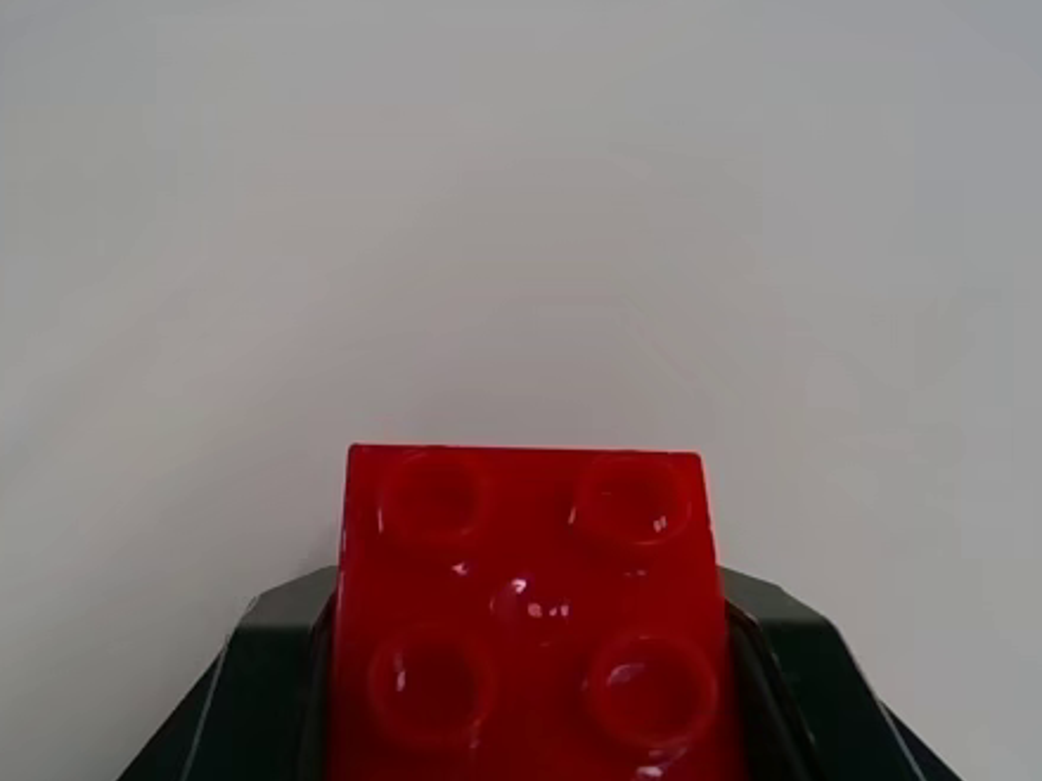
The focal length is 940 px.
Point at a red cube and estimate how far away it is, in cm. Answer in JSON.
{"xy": [536, 723], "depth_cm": 7.1}
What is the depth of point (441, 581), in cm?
7.6
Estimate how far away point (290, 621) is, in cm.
7.5
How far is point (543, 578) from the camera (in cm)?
7.6
